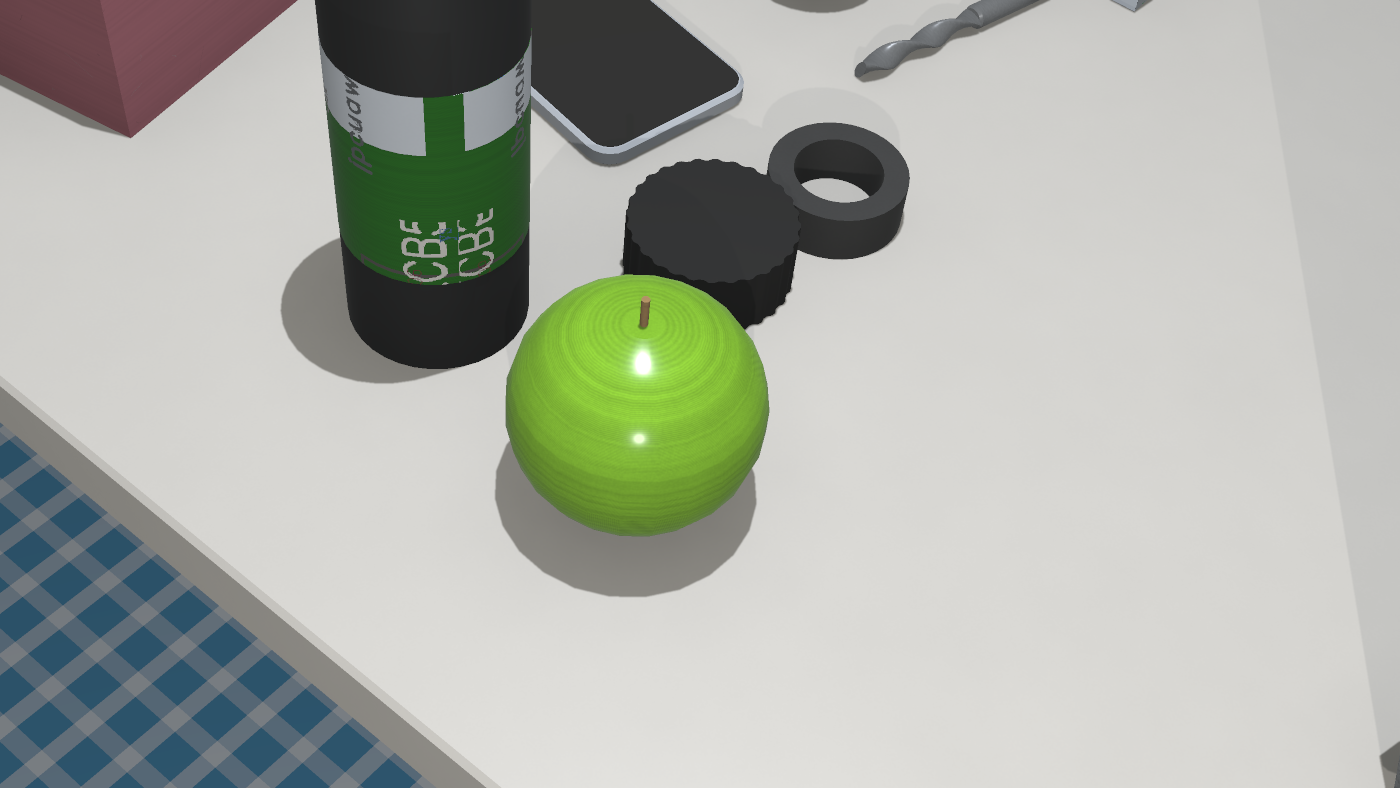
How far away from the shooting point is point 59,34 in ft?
2.01

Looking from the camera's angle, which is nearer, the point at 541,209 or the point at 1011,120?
the point at 541,209

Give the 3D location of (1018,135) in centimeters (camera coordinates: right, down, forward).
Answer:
(12.0, -9.8, 67.2)

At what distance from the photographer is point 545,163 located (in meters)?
0.64

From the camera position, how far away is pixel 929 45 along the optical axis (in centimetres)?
69.2

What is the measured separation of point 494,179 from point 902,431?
0.510 feet

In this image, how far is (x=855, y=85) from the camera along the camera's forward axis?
0.68m

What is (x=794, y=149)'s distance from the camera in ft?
2.06

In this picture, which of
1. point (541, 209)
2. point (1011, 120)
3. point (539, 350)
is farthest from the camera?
point (1011, 120)

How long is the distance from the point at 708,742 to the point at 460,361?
0.15 meters

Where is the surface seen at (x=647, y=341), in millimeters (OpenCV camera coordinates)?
(-15, -15, 496)

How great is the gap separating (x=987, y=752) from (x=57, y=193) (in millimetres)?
364

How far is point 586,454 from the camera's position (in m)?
0.49

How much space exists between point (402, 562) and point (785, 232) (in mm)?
170

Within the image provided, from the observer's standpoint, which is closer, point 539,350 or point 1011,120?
point 539,350

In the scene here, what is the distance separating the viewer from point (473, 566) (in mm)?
529

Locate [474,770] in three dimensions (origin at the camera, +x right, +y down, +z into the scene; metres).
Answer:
(-0.062, 0.103, 0.488)

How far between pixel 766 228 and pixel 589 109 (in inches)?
3.80

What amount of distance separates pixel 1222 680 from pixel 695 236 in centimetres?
21.7

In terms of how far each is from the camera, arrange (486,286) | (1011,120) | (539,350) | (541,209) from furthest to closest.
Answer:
1. (1011,120)
2. (541,209)
3. (486,286)
4. (539,350)

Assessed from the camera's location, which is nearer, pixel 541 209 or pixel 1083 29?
pixel 541 209

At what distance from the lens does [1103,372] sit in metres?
0.60

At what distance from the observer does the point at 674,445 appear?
492 mm
